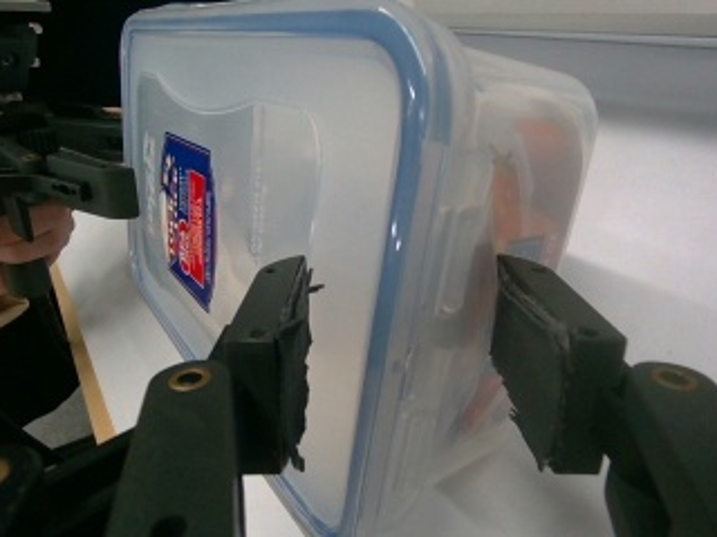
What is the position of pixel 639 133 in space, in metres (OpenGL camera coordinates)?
(0.105, 0.050, -0.180)

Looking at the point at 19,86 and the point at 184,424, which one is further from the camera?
the point at 19,86

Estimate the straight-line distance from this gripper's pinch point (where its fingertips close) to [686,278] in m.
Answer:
0.10

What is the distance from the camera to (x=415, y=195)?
0.261ft

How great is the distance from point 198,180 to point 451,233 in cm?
13.4

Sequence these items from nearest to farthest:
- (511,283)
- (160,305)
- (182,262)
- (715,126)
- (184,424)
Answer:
(184,424), (511,283), (715,126), (182,262), (160,305)

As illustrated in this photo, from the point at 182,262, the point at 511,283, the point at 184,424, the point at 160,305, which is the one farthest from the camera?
the point at 160,305

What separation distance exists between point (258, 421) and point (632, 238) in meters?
0.14

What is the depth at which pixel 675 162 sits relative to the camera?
0.547 ft

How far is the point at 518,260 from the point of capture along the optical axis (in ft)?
0.32

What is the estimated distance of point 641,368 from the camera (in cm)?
6.9

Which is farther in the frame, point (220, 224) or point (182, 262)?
point (182, 262)

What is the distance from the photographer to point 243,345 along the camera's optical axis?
0.231ft

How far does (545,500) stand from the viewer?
14.2 centimetres

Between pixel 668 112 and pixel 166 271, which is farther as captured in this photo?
pixel 166 271

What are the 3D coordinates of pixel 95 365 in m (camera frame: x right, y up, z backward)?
(-0.176, -0.065, -0.324)

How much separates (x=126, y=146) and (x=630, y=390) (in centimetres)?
24.6

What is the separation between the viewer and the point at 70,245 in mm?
445

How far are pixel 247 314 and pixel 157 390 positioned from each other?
0.02 m

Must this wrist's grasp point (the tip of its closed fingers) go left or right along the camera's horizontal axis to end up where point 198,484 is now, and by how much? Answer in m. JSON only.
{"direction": "left", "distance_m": 0.026}

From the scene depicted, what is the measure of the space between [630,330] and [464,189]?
0.325 feet

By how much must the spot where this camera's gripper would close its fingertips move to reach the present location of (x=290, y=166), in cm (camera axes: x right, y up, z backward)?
(-2.7, 3.3, -1.4)

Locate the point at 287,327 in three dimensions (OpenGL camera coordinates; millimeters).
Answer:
(-11, -9, -76)

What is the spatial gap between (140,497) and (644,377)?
0.07 meters

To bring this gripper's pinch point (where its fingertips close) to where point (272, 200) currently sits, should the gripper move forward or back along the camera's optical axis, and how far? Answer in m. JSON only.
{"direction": "forward", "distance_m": 0.032}

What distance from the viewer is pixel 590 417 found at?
73 millimetres

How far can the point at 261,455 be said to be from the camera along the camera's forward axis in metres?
0.08
